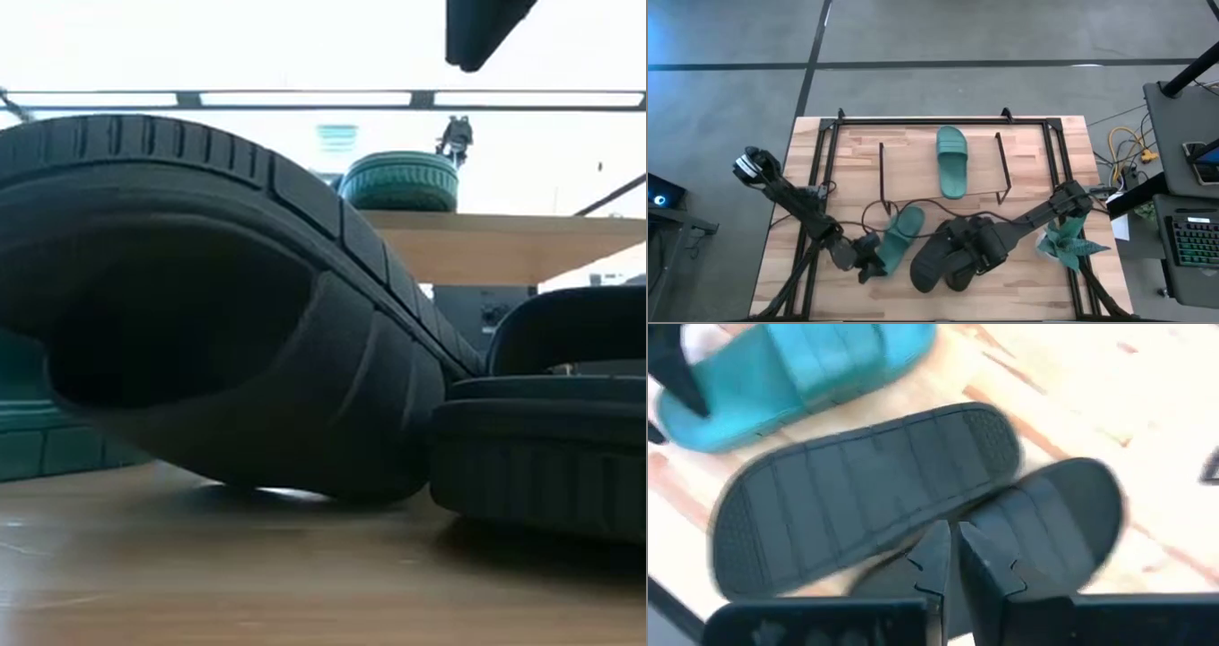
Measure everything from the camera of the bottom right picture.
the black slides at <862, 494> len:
9.6 inches.
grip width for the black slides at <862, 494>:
3.6 inches.
